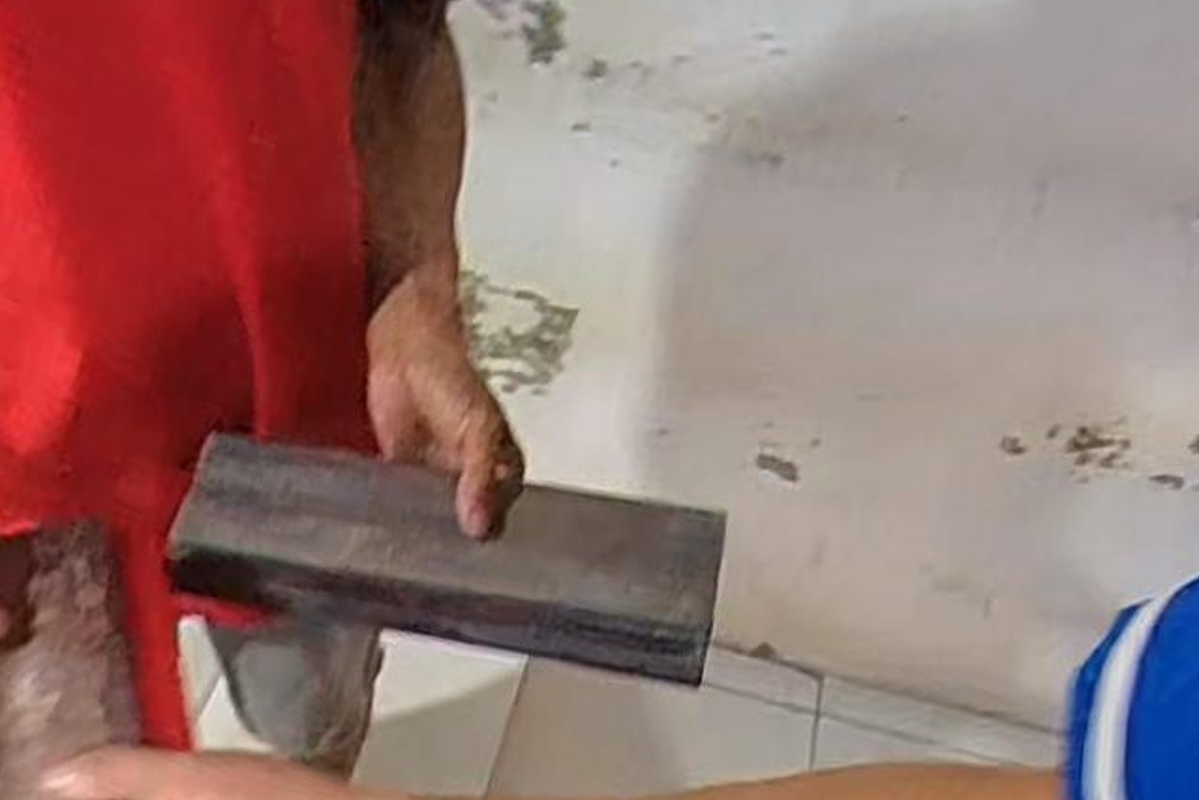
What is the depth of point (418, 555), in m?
0.691
